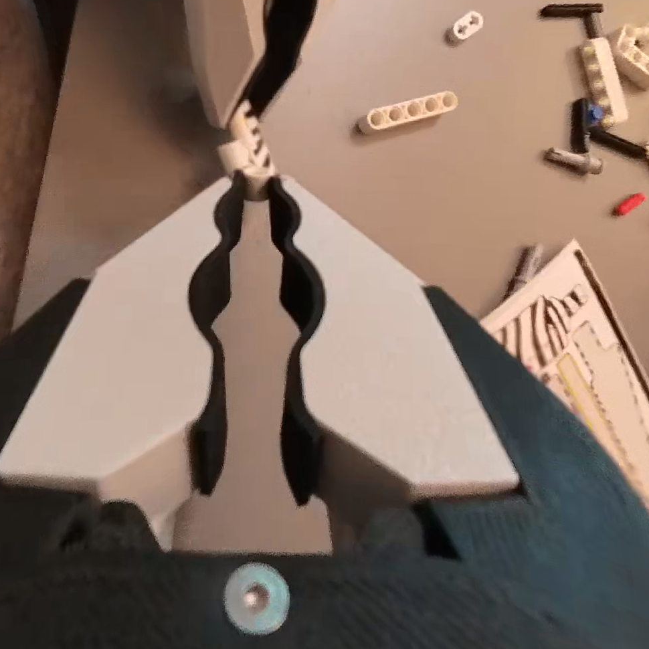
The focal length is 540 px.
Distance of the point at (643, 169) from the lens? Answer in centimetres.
around 25.2 cm
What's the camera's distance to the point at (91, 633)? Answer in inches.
around 2.0 in
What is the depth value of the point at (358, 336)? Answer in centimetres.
around 8.7 cm
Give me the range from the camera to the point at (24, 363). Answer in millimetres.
around 76 mm
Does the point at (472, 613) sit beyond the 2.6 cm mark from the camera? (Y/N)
Y
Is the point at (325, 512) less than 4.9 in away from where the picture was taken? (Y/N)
N
